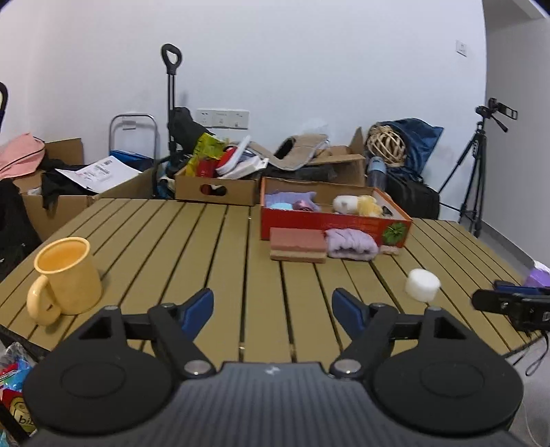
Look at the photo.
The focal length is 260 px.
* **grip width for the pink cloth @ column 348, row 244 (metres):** 0.058
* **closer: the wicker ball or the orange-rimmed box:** orange-rimmed box
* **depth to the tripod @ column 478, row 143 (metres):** 0.898
